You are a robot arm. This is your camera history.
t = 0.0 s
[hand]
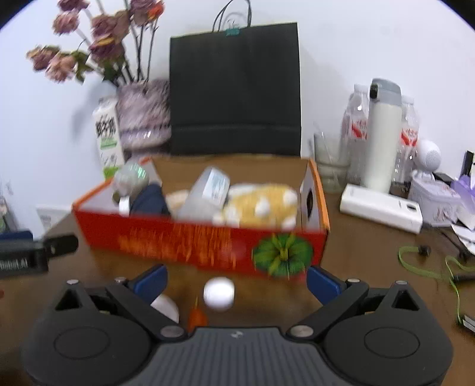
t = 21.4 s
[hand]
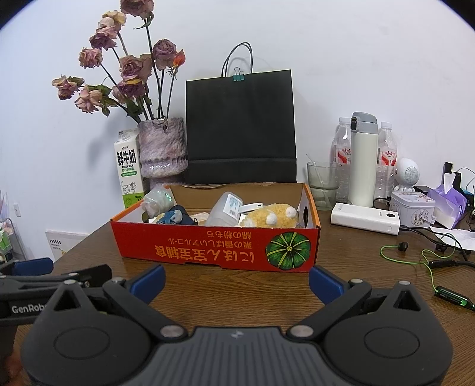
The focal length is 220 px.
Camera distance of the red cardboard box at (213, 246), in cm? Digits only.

30.1

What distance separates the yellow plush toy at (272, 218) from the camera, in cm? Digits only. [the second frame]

30.9

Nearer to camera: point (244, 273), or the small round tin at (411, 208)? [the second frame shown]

point (244, 273)

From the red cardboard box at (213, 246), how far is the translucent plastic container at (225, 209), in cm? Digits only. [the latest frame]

7.1

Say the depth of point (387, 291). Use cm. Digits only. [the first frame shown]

7.5

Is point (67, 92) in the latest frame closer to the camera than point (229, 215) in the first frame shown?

no

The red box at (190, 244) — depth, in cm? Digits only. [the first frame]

22.2

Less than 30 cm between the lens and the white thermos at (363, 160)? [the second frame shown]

no

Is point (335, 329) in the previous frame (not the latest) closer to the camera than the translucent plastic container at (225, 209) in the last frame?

yes

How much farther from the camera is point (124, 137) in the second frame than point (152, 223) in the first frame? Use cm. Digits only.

31.9

